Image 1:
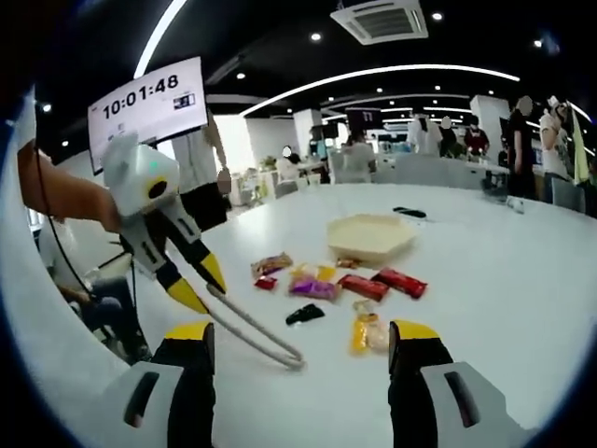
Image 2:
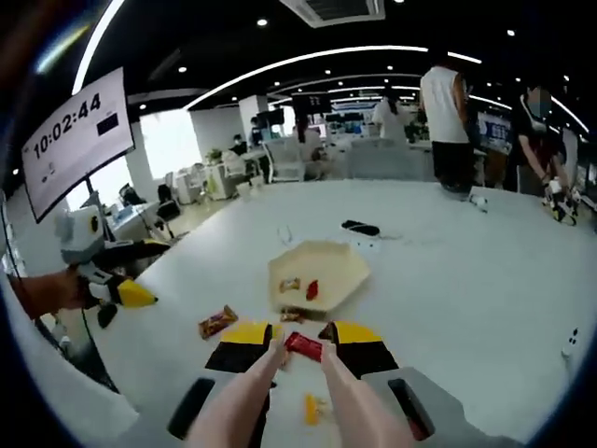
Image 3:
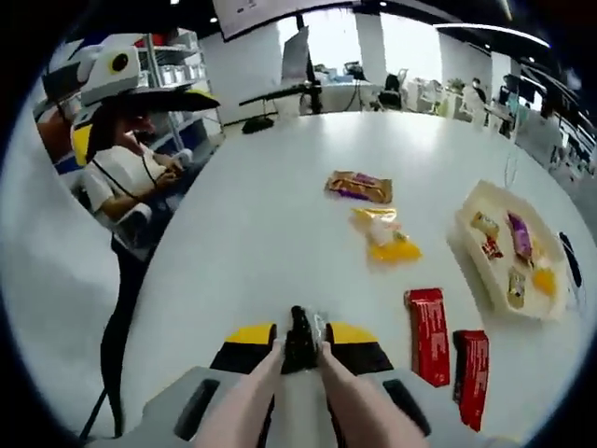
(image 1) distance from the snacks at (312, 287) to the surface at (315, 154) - 448cm
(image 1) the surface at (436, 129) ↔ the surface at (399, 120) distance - 386cm
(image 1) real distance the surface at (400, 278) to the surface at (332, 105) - 639cm
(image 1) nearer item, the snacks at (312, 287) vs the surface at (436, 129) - The snacks at (312, 287)
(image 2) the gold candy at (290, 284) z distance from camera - 40cm
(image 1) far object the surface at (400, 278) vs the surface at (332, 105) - The surface at (332, 105)
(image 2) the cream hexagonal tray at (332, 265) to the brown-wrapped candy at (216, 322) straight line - 28cm
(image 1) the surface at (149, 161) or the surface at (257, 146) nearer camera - The surface at (149, 161)
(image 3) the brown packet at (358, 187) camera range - 23cm
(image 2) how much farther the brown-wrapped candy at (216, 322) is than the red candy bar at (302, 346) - 5cm
